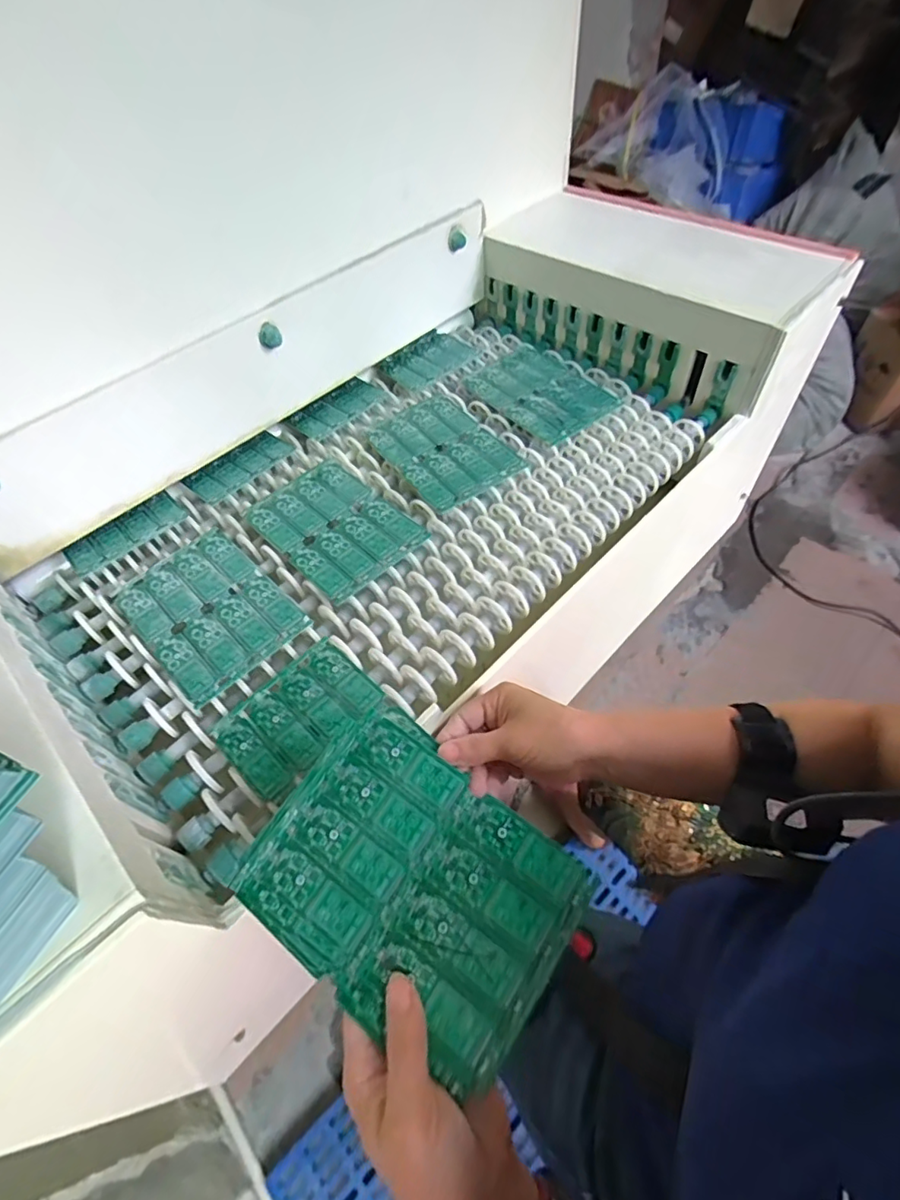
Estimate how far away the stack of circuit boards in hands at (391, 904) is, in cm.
31.9
